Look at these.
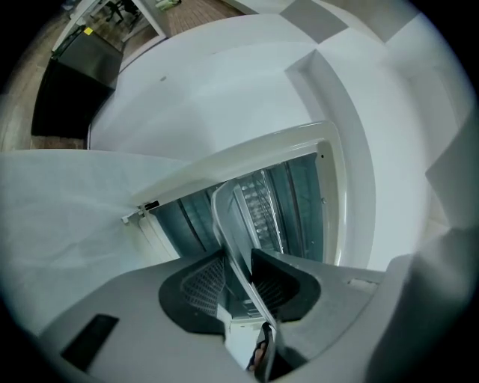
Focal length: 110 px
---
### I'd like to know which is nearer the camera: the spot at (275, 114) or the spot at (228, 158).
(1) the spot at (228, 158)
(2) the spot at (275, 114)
(1)

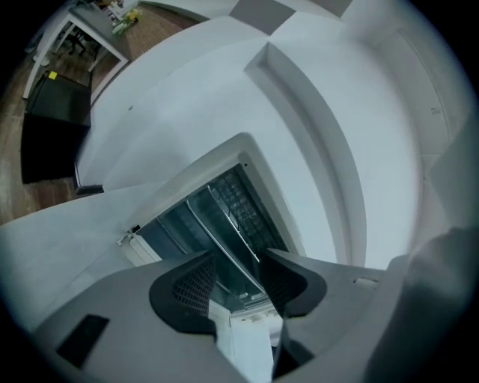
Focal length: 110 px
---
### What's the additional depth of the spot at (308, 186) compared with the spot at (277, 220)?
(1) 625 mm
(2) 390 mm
(2)

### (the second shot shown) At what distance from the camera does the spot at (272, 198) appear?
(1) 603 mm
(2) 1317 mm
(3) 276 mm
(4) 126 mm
(4)

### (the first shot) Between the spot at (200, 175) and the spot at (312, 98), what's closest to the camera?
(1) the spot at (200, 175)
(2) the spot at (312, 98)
(1)

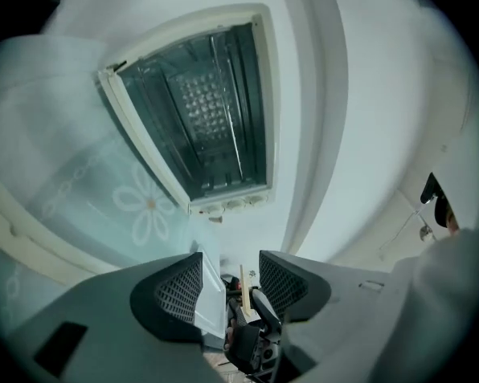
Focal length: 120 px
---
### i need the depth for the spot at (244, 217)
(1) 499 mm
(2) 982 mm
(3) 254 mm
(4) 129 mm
(2)

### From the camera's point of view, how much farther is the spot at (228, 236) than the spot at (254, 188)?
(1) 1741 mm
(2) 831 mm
(2)

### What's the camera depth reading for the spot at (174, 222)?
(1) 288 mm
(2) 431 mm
(1)

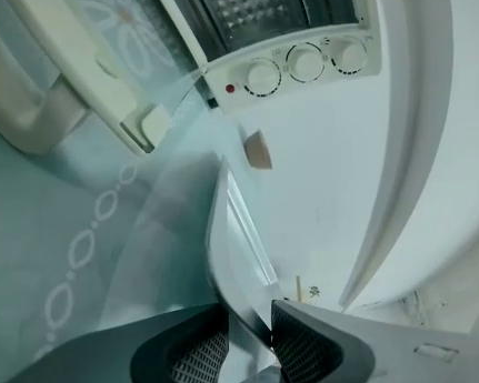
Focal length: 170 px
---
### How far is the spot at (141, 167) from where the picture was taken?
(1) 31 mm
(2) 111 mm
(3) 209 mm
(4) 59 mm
(2)

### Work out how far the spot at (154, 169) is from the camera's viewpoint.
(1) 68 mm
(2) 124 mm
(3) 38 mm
(2)

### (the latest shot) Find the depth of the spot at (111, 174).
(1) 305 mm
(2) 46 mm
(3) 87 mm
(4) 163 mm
(3)

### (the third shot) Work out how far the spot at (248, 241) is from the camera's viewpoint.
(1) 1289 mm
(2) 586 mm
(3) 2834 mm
(1)

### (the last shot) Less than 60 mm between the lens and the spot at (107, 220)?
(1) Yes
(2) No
(2)

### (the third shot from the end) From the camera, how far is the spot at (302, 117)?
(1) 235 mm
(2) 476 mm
(2)

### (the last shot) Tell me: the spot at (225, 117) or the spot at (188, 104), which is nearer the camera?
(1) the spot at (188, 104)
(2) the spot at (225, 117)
(1)

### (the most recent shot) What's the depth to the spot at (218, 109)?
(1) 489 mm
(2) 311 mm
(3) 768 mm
(2)

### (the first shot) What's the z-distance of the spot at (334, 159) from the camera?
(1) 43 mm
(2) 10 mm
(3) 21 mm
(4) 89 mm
(4)

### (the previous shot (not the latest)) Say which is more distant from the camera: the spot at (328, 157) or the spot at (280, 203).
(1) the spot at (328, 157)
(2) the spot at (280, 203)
(2)

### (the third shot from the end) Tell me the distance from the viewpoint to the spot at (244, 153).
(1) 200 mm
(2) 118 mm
(2)

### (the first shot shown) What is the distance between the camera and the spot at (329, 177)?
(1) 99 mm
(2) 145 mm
(1)

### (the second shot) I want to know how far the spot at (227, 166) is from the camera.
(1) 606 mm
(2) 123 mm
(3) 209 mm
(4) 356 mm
(2)

